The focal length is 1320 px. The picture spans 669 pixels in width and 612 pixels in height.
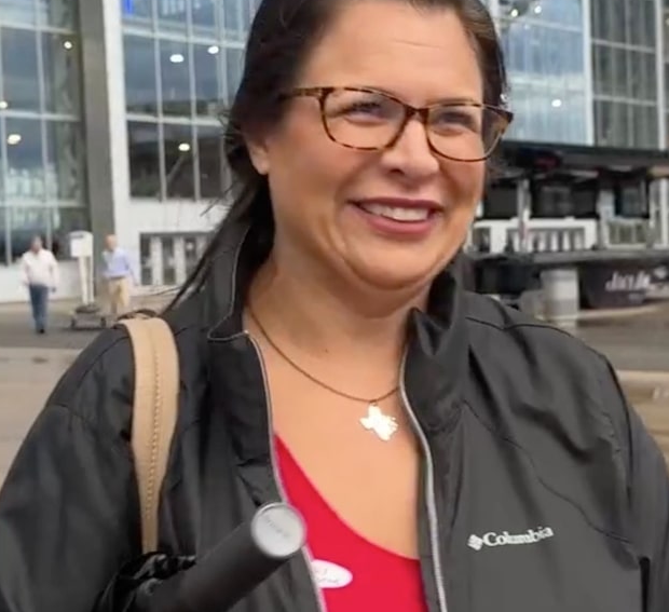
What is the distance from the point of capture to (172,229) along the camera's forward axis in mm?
37201

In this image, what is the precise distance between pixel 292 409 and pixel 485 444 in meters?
0.26

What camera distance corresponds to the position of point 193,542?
156 cm

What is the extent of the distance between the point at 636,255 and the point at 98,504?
27534 mm

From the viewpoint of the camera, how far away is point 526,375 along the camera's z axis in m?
1.80

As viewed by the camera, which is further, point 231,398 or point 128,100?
point 128,100

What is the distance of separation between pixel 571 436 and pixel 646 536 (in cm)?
16

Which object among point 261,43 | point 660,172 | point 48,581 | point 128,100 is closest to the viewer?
point 48,581

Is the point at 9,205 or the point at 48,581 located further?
the point at 9,205

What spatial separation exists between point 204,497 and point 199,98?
38329mm

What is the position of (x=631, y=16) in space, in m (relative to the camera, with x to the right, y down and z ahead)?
(12.65, -12.31, 55.88)

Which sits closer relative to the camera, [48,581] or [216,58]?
[48,581]

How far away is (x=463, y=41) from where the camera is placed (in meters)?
1.81

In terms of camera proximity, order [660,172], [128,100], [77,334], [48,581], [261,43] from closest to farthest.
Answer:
[48,581], [261,43], [77,334], [660,172], [128,100]

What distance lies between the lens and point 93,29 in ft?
119

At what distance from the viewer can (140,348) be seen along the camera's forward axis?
1.65 meters

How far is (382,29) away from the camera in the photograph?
1747mm

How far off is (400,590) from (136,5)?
37427 mm

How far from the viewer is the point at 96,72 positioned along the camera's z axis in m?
36.3

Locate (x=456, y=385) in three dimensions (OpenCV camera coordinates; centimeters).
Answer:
(16, 11, 175)

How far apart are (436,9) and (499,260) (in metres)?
23.2

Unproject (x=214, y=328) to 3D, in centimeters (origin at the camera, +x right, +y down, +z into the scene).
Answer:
(-16, 3, 173)

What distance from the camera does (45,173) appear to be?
36.2 meters
